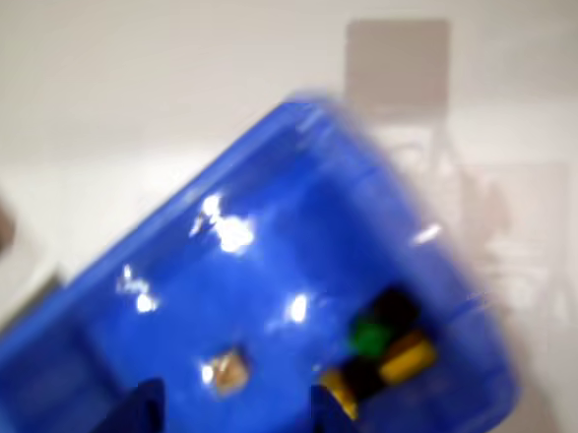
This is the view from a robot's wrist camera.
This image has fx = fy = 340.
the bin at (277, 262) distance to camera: 21.0 cm
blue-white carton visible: No
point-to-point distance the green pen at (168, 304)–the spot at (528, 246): No green pen in view
